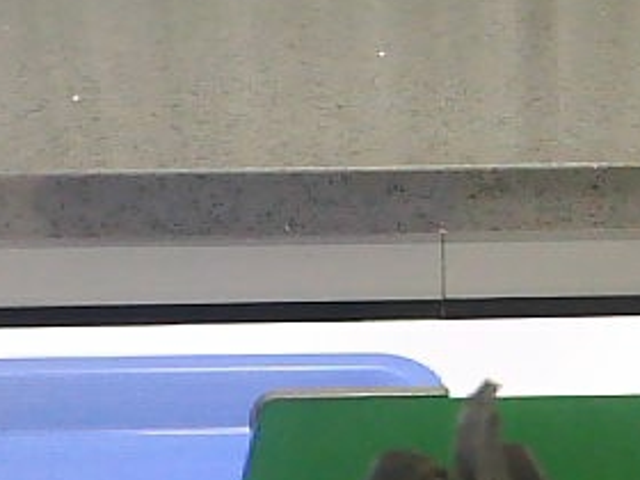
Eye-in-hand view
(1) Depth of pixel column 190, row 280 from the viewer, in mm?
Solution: Its depth is about 638 mm.
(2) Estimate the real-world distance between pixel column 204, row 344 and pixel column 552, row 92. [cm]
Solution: Close to 25.6 cm.
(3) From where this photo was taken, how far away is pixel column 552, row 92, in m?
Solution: 0.675 m, roughly.
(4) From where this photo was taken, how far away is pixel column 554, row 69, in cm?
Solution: 71.3 cm, roughly.
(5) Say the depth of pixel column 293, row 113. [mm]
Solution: Close to 669 mm.
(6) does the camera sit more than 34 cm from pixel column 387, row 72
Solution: Yes
